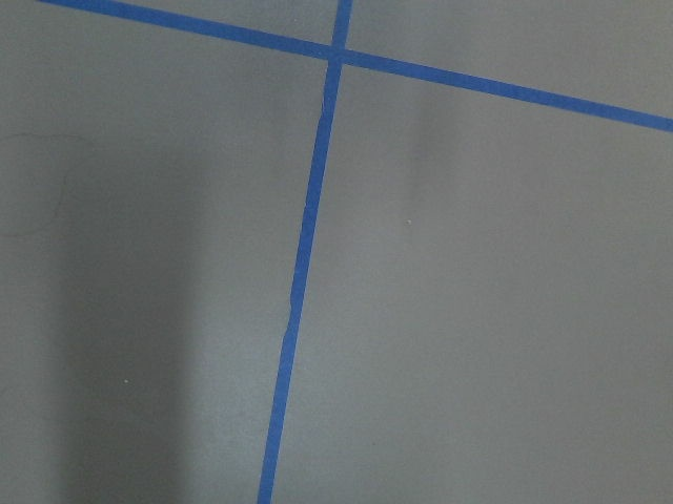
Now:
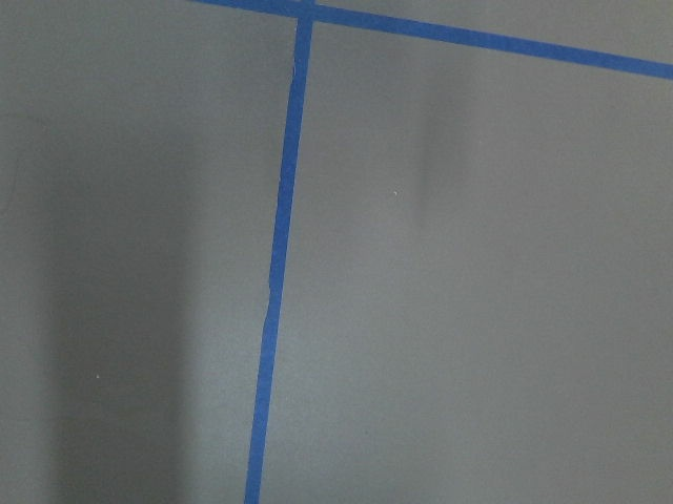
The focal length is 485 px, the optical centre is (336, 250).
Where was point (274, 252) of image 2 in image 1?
[297, 271]
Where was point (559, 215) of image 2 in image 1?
[558, 247]
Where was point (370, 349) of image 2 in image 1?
[381, 364]
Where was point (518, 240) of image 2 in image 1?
[520, 269]
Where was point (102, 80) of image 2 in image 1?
[148, 107]
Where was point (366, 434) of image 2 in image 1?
[373, 445]
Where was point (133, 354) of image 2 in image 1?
[159, 361]
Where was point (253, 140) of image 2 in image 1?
[283, 167]
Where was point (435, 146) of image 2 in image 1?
[447, 180]
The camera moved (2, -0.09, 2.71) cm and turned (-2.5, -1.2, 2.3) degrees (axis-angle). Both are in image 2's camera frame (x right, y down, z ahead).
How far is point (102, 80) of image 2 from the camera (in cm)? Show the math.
In image 1: (148, 107)
Lens distortion: small
Corrected for the turn = (148, 107) rotated by (2.5, 1.2, -2.3) degrees = (151, 92)
Disparity in x = 151 − 102 = 49 px
Pixels from centre = 151 − 336 = -185 px
Depth = (focal length × move right − pixels from centre × move ahead) ÷ disparity = (485 × 2 − (-185) × 2.71) ÷ 49 = (970 − (-501.35)) ÷ 49 = 1471.35 ÷ 49 = 30.0 cm
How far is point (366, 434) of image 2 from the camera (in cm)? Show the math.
In image 1: (373, 445)
Lens distortion: small
Corrected for the turn = (373, 445) rotated by (2.5, 1.2, -2.3) degrees = (390, 419)
Disparity in x = 390 − 366 = 24 px
Pixels from centre = 390 − 336 = 54 px
Depth = (focal length × move right − pixels from centre × move ahead) ÷ disparity = (485 × 2 − 54 × 2.71) ÷ 24 = (970 − 146.34) ÷ 24 = 823.66 ÷ 24 = 34.3 cm
